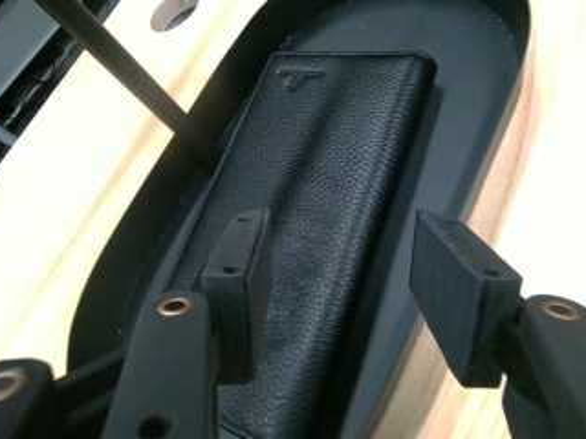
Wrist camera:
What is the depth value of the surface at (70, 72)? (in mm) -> About 359 mm.
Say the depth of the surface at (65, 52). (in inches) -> Its depth is about 57.4 in.
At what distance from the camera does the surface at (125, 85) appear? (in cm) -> Looks like 18.2 cm.
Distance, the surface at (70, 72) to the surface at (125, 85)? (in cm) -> 22.7 cm or so.
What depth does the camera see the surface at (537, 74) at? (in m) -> That's 0.186 m.
